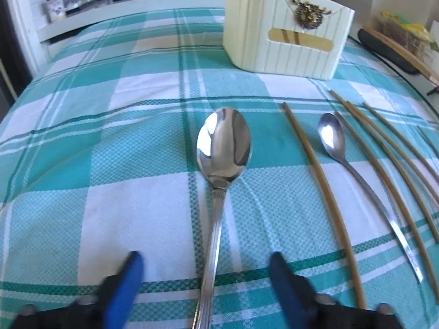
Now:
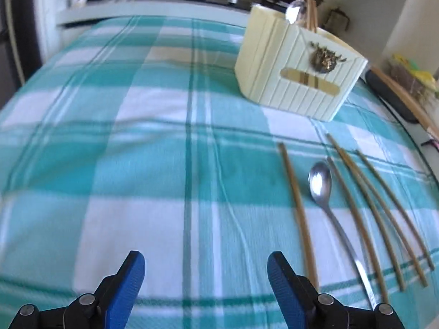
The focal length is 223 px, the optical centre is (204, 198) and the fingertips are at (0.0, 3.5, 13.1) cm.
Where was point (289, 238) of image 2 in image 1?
[309, 196]
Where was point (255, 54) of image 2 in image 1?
[239, 22]
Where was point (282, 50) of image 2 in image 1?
[265, 12]
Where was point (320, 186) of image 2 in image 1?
[333, 139]
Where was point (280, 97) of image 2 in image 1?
[273, 61]
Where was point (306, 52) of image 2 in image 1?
[290, 10]
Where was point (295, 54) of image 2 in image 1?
[279, 13]
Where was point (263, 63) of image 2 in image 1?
[249, 29]
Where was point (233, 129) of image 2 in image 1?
[230, 97]
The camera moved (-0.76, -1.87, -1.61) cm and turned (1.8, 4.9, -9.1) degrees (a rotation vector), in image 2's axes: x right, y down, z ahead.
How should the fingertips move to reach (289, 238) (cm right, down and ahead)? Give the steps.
Same point in image 1: (309, 196)
Lens distortion: too large to triangulate
Estimated depth: about 17.6 cm
Right of the camera: about 7.2 cm
Down from the camera: about 3.4 cm
From the fingertips = (right, down, depth) - fingertips = (7.2, 3.4, 17.6) - (0.0, 3.5, 13.1) = (7.2, -0.1, 4.5) cm
Is that point where the fingertips would close? no
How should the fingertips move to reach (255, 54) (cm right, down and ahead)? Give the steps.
Same point in image 1: (239, 22)
Lens distortion: too large to triangulate
Estimated depth: about 23.3 cm
Right of the camera: about 6.4 cm
Down from the camera: about -18.1 cm
From the fingertips = (right, down, depth) - fingertips = (6.4, -18.1, 23.3) - (0.0, 3.5, 13.1) = (6.4, -21.6, 10.2) cm
Is that point where the fingertips would close? no
